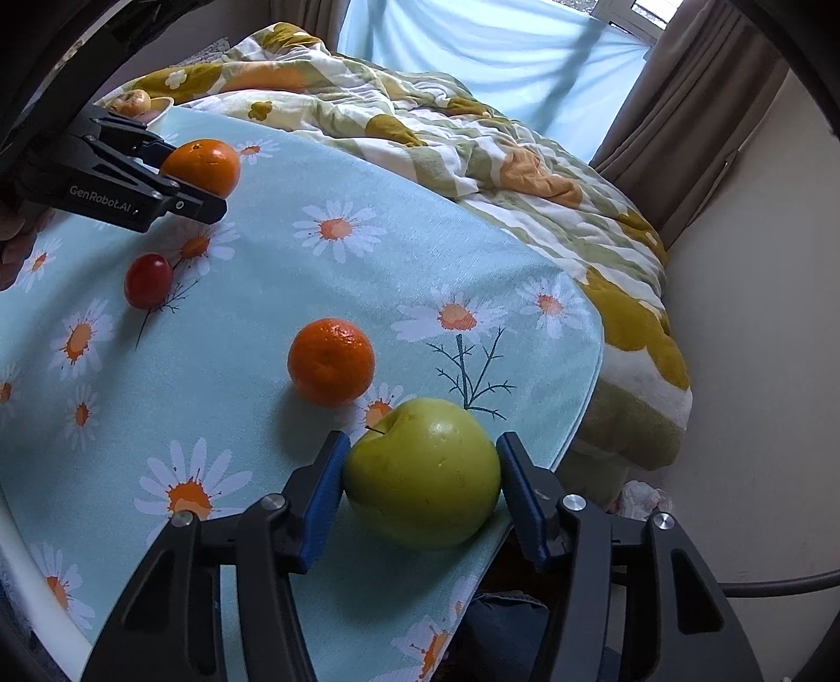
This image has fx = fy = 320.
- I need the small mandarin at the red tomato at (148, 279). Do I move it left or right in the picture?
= left
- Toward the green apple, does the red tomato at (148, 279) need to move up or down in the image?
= down
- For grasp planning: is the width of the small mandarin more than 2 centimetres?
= Yes.
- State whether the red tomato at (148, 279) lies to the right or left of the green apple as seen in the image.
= left
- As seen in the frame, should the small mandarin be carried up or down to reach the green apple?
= down
